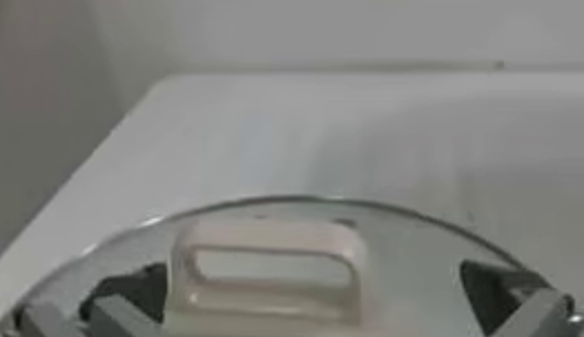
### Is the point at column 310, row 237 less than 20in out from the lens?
Yes.

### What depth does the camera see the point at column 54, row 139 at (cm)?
Approx. 75.8cm.

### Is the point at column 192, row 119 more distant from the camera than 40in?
No.

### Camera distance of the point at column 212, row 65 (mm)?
Approx. 703mm.

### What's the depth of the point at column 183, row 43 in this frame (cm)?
Approx. 69.7cm.

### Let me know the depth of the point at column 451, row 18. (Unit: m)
Approx. 0.655m.

